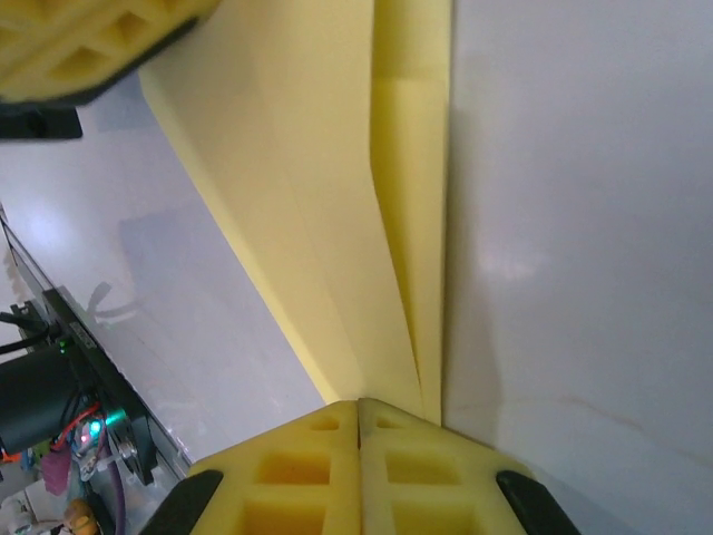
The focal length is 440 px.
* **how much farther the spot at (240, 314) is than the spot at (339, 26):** 60mm
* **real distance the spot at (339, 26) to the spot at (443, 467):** 71mm
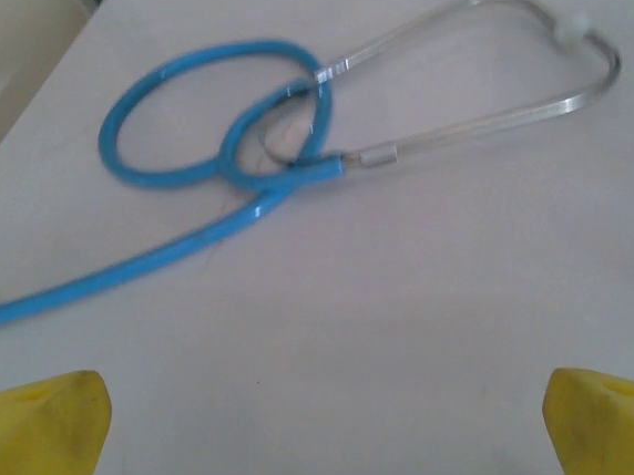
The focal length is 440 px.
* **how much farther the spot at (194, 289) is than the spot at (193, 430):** 34mm
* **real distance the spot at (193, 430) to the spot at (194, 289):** 58mm
